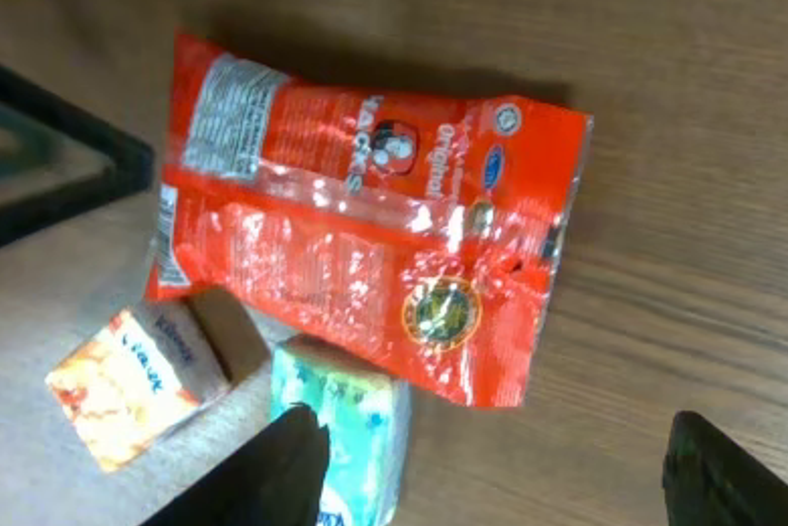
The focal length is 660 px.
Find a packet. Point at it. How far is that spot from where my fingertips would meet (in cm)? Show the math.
Where the fingertips would meet: at (489, 443), depth ≈ 9.5 cm
Packet: at (140, 377), depth ≈ 28.0 cm
Forward = object depth - fingertip depth = 28.0 - 9.5 = 18.5 cm
Right of the fingertips ≈ -15.1 cm
Down from the fingertips ≈ 4.0 cm
Distance = sqrt(forward^2 + right^2 + down^2) = sqrt(18.5^2 + (-15.1)^2 + 4.0^2) = 24.2 cm
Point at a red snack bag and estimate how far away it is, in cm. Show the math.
Pixel: (364, 207)
Opposite edges: (323, 336), (382, 95)
Apparent size = sqrt((382 - 323)^2 + (336 - 95)^2) = 248 px
Actual size ≈ 9.0 cm
Distance from the camera = focal length * actual size / apparent size = 660 * 9.0 / 248 = 24.0 cm
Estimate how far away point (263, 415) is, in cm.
29.5
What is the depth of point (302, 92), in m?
0.228
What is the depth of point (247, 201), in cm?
23.6
